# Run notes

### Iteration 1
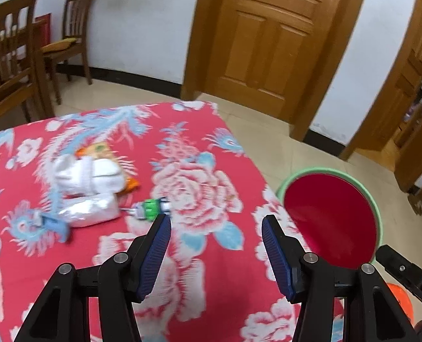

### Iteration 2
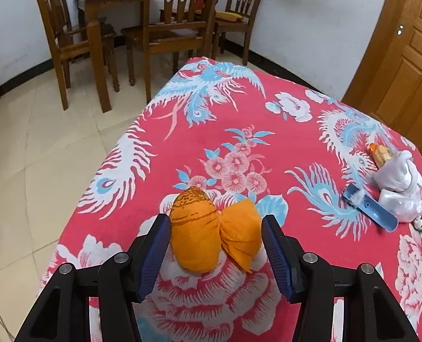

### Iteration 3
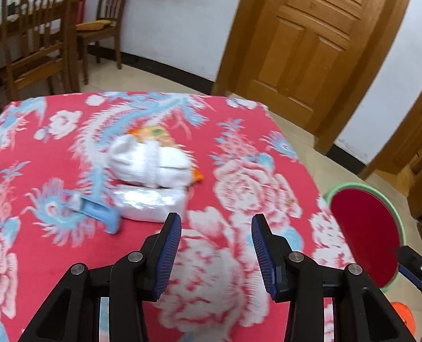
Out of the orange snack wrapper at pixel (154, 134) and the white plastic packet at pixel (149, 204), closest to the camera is the white plastic packet.
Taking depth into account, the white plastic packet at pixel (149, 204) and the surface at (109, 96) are 0.256m apart.
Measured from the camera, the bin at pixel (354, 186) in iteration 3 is 0.352m away.
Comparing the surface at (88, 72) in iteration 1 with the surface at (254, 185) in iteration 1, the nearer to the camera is the surface at (254, 185) in iteration 1.
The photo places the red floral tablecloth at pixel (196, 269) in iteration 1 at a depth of 0.195m.
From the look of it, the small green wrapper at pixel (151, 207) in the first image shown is 0.216m from the camera.
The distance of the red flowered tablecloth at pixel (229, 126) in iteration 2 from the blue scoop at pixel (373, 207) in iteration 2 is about 0.185m.
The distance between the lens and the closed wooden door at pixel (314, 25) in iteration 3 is 0.975m.
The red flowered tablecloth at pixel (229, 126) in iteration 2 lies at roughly 0.218m from the camera.
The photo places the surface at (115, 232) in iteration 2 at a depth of 0.132m.
